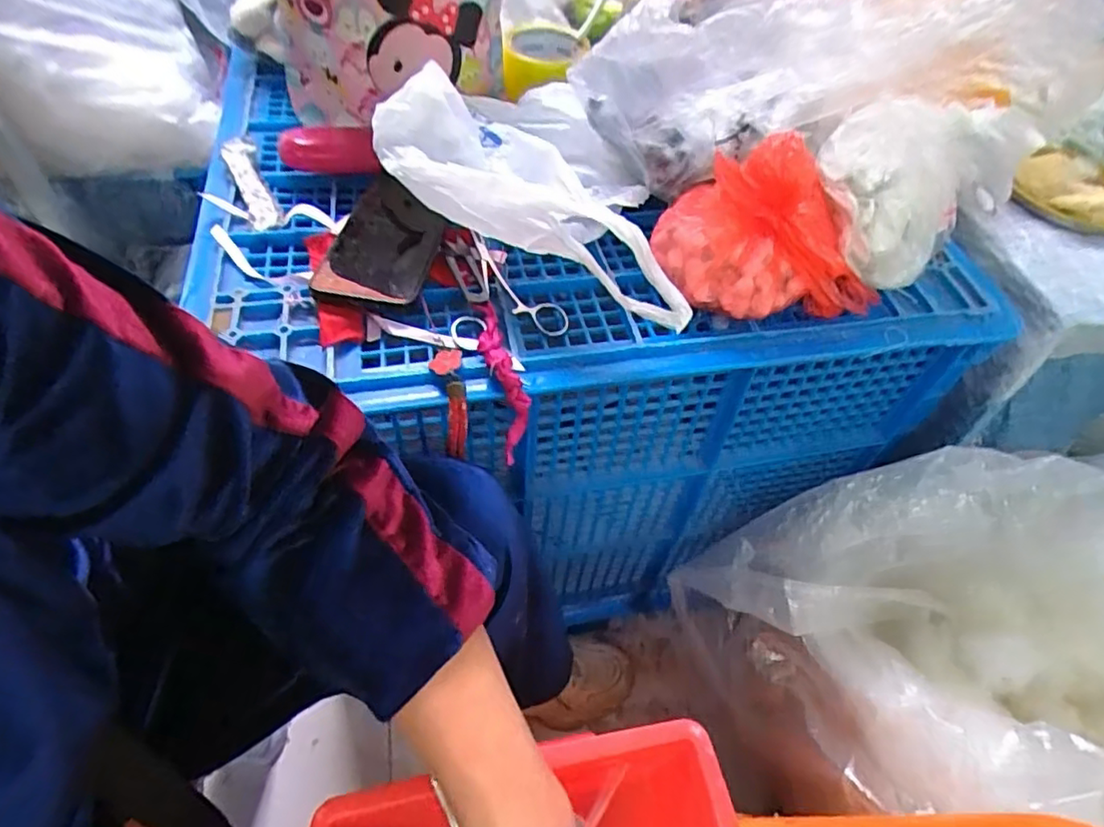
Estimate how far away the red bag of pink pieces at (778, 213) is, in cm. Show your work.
Endpoints: (650, 237), (878, 298)
Physical size ≈ 18.4 cm
Size in the image = √((878 − 650)² + (298 − 237)²) = 236 px
Focal length ≈ 620 px
Distance from the camera = focal length × physical size / size in the image = 620 × 18.4 / 236 = 48.3 cm
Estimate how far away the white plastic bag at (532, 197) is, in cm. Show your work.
Endpoints: (372, 141), (688, 303)
Physical size ≈ 27.6 cm
Size in the image = √((688 − 372)² + (303 − 141)²) = 355 px
Distance from the camera = focal length × physical size / size in the image = 620 × 27.6 / 355 = 48.2 cm
